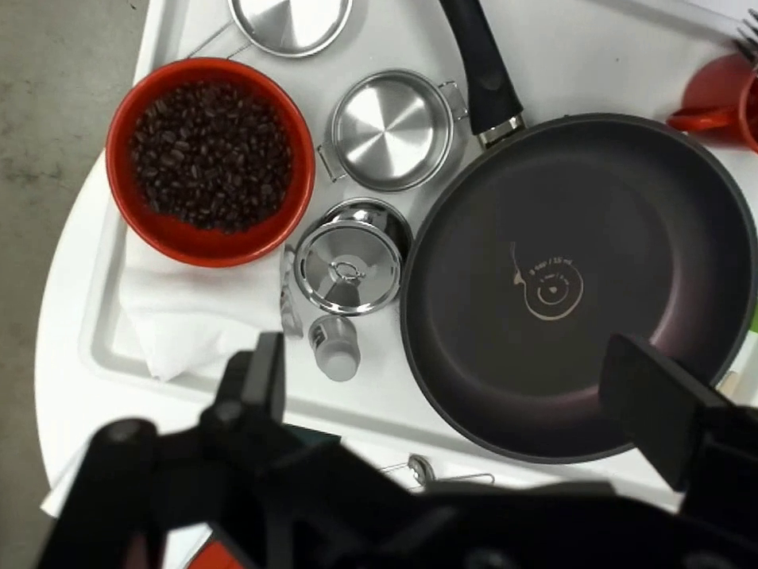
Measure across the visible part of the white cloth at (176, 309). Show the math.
Physical size ≈ 13.7 cm
Edge pixels: (120, 304), (280, 320)
Size in pixels = sqrt((280 - 120)^2 + (320 - 304)^2) = 161 px
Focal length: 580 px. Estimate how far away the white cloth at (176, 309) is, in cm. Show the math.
Depth = focal length * physical size / size in pixels = 580 * 13.7 / 161 = 49.4 cm
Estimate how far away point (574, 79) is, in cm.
50.6
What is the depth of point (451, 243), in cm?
53.2
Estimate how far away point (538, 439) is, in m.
0.556
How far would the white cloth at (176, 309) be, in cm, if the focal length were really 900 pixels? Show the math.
Depth = focal length * physical size / size in pixels = 900 * 13.7 / 161 = 76.6 cm
